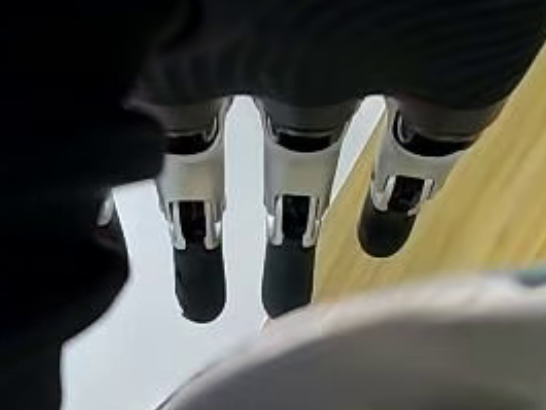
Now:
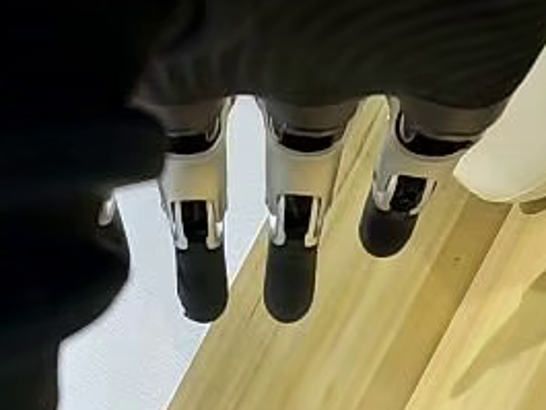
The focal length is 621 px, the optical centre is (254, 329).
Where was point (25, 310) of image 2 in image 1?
on the gripper
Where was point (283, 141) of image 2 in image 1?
on the gripper
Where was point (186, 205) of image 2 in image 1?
on the gripper
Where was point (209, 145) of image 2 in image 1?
on the gripper
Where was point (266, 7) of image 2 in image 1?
on the gripper
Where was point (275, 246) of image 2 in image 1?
on the gripper
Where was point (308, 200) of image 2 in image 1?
on the gripper
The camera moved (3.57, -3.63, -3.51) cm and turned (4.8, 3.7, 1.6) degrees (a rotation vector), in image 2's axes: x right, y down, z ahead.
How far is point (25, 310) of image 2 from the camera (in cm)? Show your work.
Match in image 1: it moves with the camera, so can't triangulate
Estimated depth ~ 5.5 cm
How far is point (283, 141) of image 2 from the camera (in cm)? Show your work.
Match in image 1: it moves with the camera, so can't triangulate
Estimated depth ~ 11.8 cm
